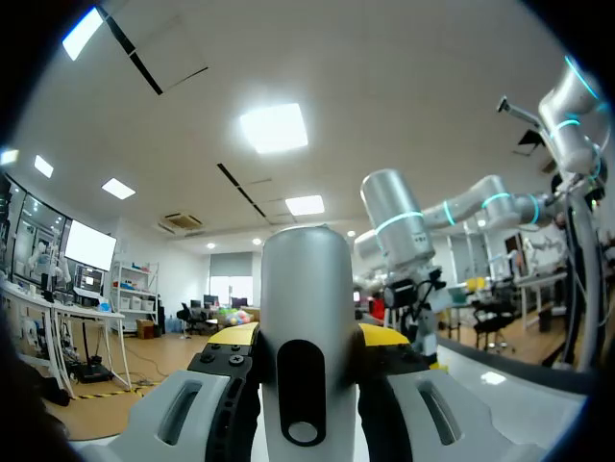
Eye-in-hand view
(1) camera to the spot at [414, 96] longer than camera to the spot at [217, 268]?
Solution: No.
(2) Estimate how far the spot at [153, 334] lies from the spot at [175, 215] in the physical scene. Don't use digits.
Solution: Nine feet.
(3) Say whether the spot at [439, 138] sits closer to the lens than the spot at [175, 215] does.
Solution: Yes.
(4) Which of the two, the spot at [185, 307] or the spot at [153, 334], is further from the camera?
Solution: The spot at [185, 307].
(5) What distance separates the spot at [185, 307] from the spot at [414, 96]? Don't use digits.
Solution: Twenty feet.
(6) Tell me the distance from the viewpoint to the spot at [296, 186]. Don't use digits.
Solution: Ten feet.
